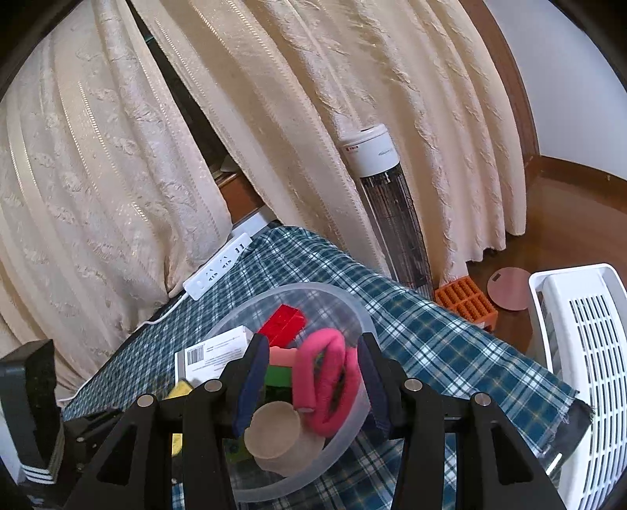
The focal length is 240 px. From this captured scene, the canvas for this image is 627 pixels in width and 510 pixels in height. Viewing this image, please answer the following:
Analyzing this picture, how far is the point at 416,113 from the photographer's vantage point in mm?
526

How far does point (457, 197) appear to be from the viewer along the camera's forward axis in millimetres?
798

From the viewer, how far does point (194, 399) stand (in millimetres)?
67

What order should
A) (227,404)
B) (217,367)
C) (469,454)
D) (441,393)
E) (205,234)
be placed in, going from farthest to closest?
(205,234) > (217,367) > (441,393) > (227,404) > (469,454)

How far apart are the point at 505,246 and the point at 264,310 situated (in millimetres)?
1268

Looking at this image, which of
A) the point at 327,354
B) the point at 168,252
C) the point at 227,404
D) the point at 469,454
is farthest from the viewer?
the point at 168,252

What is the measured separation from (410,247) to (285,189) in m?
0.38

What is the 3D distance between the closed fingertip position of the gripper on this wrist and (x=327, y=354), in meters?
0.05

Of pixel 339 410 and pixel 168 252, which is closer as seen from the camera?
pixel 339 410

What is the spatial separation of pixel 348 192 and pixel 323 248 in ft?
0.61

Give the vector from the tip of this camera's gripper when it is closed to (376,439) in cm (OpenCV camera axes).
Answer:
(4.0, 7.4, 0.4)

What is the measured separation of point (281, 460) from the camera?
5.08 inches

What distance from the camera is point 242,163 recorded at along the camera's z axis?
19.53 inches

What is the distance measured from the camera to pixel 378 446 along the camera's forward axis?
12.9 cm

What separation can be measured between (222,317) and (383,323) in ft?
0.86

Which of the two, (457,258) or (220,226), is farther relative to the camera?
(457,258)

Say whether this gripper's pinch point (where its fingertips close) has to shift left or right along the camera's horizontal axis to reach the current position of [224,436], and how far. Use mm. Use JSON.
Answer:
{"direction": "left", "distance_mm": 31}

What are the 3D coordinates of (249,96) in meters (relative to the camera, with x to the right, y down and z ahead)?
(-0.143, -0.389, 0.403)

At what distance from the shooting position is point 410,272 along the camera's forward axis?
2.274ft

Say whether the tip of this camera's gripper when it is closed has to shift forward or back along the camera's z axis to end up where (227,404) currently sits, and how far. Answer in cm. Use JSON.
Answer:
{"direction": "back", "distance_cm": 5.8}

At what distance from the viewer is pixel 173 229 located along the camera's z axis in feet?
1.69

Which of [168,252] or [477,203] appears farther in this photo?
[477,203]

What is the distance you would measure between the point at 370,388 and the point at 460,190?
0.97 m

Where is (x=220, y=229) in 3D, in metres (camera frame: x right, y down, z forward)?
(-0.199, -0.098, 0.472)

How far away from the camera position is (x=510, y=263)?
92.4 centimetres

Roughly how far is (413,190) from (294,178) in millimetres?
432

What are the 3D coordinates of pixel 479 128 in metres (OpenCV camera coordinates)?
(0.649, -0.585, 0.658)
